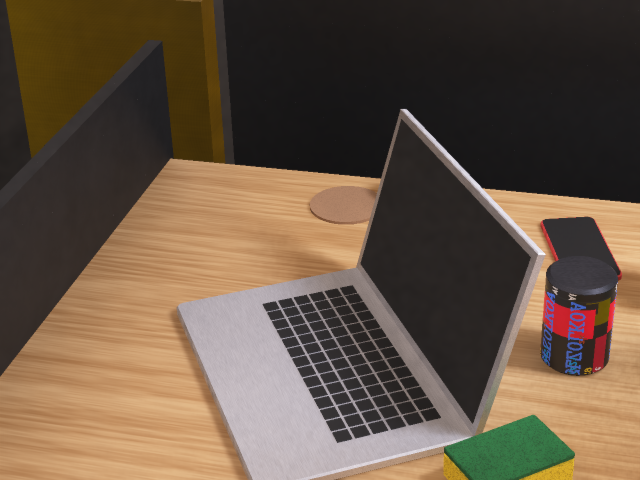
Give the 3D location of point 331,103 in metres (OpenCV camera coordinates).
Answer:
(0.019, -0.225, 2.063)

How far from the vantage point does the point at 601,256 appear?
152.8 centimetres

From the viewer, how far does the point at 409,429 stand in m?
1.251

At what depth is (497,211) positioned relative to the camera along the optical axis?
4.008ft

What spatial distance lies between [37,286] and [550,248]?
0.624m

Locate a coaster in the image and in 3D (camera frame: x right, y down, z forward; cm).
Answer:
(343,205), at (3.1, -4.6, 166.4)

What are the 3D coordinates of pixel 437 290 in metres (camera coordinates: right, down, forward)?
(0.124, 0.053, 1.324)

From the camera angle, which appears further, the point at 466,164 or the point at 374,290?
the point at 466,164

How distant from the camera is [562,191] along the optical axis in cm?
203.8

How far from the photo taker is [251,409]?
50.61 inches

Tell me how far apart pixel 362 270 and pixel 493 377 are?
326 mm

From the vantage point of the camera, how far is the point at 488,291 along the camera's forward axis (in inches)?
48.34

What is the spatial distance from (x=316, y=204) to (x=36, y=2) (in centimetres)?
104.8

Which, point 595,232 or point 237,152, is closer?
point 595,232

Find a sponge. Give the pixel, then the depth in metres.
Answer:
(511, 454), 1.180 metres

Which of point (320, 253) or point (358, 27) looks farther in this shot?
point (358, 27)

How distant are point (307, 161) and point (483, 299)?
934mm

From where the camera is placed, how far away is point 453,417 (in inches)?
49.82

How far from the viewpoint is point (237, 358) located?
1.362 metres
